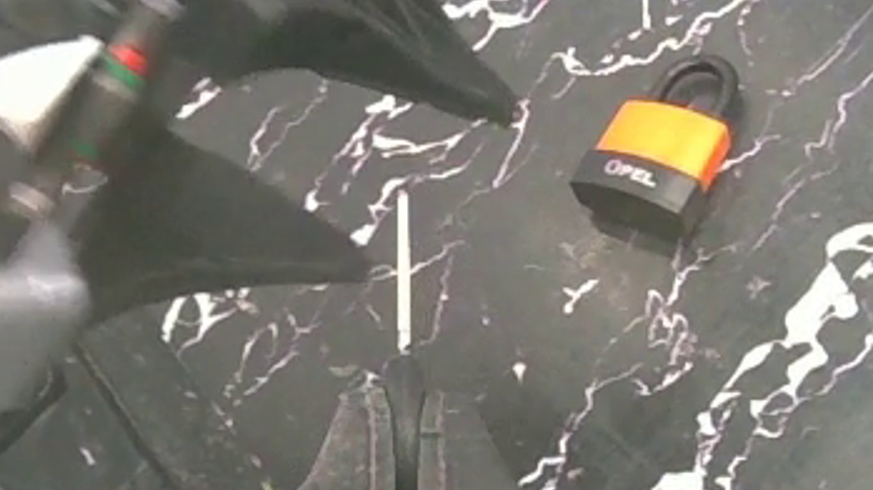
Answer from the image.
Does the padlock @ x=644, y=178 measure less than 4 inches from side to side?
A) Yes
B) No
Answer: A
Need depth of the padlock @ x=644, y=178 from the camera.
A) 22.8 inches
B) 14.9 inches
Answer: B
